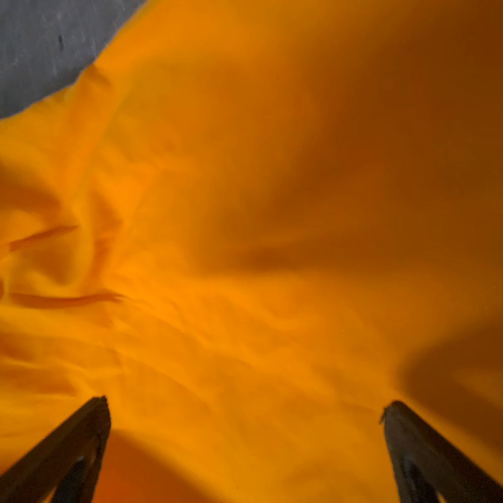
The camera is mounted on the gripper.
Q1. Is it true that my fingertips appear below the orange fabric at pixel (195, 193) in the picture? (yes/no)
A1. Yes.

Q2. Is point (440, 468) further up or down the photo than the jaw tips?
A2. Point (440, 468) is further down in the photo.

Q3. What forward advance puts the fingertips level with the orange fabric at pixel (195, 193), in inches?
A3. Close to 2.2 inches.

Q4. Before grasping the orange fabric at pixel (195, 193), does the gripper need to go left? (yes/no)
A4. yes

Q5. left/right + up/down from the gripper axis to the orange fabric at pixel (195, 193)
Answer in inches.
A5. Shift 0.8 inches to the left and 2.1 inches up.

